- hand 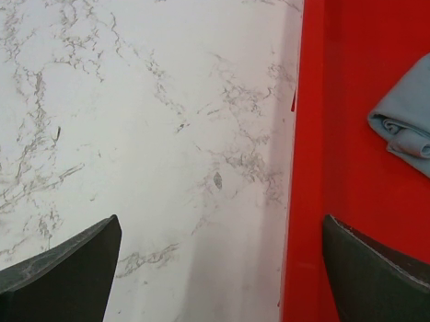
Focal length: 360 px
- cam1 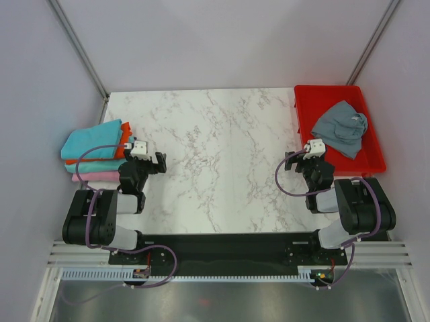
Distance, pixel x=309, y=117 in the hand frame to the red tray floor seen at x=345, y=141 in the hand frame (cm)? approx 10.0 cm
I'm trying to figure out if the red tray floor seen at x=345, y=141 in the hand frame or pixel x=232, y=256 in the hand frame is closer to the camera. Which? That would be pixel x=232, y=256 in the hand frame.
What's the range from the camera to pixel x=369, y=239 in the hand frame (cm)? I'd estimate 11.4 cm.
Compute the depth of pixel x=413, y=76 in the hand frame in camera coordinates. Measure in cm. Estimated at 28.4 cm.
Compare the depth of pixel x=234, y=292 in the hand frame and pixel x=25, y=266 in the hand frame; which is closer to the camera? It looks like pixel x=25, y=266 in the hand frame is nearer.
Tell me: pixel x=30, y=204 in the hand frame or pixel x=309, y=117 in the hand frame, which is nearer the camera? Pretty sure it's pixel x=309, y=117 in the hand frame.
